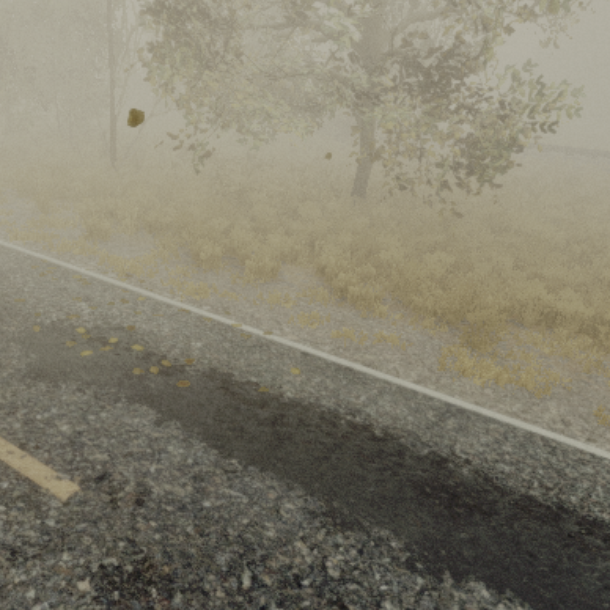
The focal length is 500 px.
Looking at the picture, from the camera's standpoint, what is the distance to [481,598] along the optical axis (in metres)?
3.31

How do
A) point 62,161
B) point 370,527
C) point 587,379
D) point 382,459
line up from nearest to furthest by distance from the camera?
point 370,527, point 382,459, point 587,379, point 62,161

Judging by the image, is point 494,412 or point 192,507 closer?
point 192,507

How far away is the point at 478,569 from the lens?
11.6 ft

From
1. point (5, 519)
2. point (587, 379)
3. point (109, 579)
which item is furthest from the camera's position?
point (587, 379)

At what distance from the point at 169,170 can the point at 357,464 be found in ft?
43.3

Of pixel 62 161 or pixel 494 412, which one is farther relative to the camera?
pixel 62 161

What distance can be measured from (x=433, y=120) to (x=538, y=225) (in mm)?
4296

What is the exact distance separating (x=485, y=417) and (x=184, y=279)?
5307 mm

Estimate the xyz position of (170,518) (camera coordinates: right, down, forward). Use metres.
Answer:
(-1.00, 1.58, 3.44)

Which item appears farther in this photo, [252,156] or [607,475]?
[252,156]

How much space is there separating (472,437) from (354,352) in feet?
7.08

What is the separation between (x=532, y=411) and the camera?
619 cm

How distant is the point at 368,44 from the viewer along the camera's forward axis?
1403 centimetres

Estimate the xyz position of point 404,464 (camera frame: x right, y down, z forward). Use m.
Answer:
(0.88, 1.45, 4.54)

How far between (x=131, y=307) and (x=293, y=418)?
3247 mm

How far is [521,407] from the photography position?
6.21 metres

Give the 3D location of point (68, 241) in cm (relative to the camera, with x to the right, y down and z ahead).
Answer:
(-443, -117, 911)

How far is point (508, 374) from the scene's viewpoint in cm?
669

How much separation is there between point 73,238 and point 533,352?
8.51 meters

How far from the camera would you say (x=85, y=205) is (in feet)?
37.4

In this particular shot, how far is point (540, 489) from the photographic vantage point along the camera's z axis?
4546 mm

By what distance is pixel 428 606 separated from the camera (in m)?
3.17
